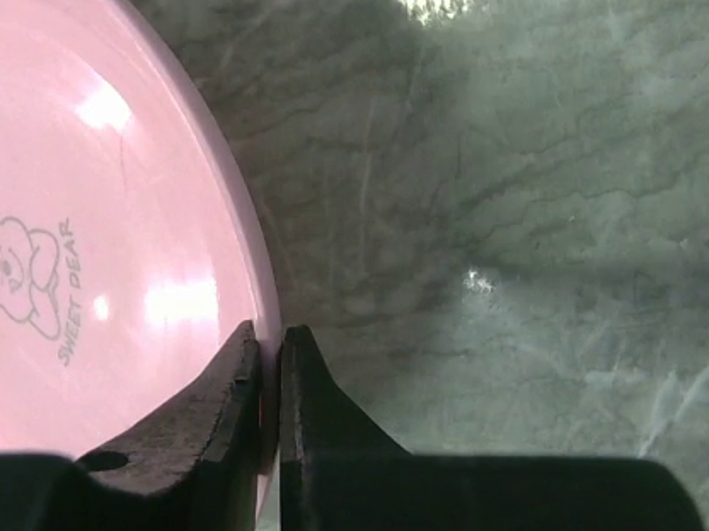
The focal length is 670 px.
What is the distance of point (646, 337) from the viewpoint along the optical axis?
163 millimetres

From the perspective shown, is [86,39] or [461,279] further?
[461,279]

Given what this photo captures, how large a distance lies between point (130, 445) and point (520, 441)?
131 millimetres

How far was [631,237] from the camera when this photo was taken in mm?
157

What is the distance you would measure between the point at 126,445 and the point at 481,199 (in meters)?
0.11

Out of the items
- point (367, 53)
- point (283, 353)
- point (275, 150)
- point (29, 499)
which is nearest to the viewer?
point (29, 499)

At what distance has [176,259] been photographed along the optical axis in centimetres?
15.8

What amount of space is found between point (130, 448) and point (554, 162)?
11.9 centimetres

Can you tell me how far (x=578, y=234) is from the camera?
16.2cm

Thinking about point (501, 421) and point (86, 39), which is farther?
point (501, 421)

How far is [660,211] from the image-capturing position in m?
0.15

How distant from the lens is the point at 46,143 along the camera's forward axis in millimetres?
165

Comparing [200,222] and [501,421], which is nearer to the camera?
[200,222]

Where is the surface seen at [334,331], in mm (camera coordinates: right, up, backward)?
(-6, -20, -202)

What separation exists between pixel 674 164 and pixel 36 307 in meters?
0.17

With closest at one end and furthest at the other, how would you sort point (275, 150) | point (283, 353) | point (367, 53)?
point (283, 353), point (367, 53), point (275, 150)

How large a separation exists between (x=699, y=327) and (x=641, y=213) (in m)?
0.03

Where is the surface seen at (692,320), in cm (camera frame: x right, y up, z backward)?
(7.6, -1.2, -15.7)

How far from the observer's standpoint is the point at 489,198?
169 millimetres

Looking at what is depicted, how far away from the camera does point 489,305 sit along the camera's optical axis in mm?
178

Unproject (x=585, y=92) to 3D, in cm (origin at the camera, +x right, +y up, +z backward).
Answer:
(5.1, 3.8, -15.2)

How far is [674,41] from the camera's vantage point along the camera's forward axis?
142 millimetres

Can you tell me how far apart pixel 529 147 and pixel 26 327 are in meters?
0.15
